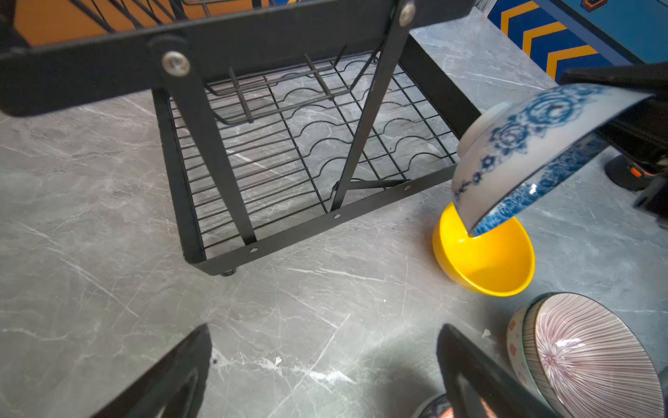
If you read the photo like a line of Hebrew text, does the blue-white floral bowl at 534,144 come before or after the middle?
Before.
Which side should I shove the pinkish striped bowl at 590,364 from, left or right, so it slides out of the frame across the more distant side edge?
Right.
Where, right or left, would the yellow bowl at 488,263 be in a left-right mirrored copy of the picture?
Left.
